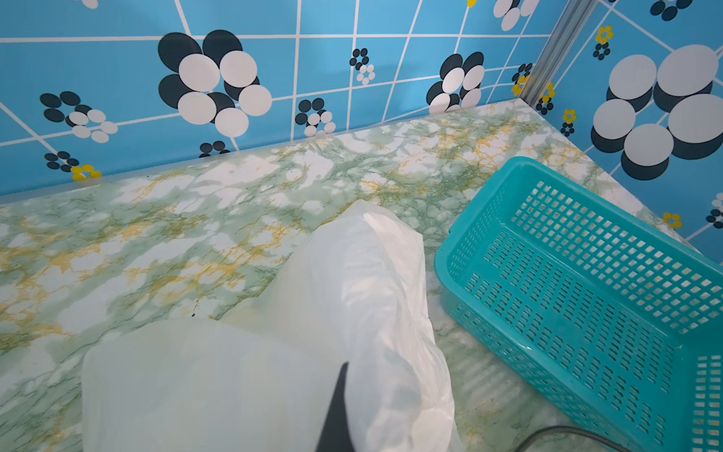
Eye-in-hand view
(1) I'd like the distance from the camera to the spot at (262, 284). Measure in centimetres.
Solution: The depth is 40 centimetres.
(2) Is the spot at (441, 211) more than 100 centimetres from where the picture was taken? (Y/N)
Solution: N
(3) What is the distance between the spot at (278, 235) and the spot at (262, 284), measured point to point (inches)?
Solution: Approximately 3 inches.
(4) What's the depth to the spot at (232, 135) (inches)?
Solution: Close to 21 inches.
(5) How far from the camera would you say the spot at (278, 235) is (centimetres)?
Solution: Close to 45 centimetres.
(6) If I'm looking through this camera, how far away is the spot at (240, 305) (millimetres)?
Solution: Approximately 383 millimetres.
